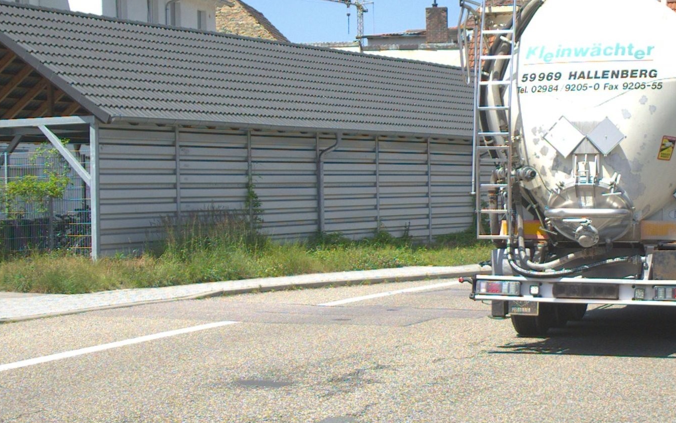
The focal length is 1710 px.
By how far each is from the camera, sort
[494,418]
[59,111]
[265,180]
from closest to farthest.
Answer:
[494,418], [265,180], [59,111]

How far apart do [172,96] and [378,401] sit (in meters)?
17.9

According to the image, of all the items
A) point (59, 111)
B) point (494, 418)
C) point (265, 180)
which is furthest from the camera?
point (59, 111)

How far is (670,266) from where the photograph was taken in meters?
16.8

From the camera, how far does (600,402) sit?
43.7 feet

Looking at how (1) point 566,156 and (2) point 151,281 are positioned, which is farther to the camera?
(2) point 151,281

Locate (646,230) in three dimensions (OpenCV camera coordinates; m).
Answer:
(3.10, 0.19, 17.16)

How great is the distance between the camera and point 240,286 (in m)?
27.2

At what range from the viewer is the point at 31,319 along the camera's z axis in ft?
69.5

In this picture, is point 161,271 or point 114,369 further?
point 161,271

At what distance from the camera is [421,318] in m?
22.4

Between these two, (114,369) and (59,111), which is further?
(59,111)

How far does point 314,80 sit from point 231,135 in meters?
5.74

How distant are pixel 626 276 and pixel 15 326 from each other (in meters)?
7.56

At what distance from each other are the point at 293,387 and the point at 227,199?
16911 millimetres

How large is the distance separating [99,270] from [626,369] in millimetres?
12277

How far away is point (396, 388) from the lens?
46.9 feet

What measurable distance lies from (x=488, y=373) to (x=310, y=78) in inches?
865

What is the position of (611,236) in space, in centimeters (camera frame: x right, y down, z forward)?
(270, 25, 1687)

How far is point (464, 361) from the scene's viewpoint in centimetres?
1669

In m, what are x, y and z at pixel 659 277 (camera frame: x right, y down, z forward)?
(3.16, 0.64, 16.77)

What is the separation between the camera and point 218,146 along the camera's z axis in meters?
31.2

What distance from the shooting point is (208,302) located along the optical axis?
24859 millimetres
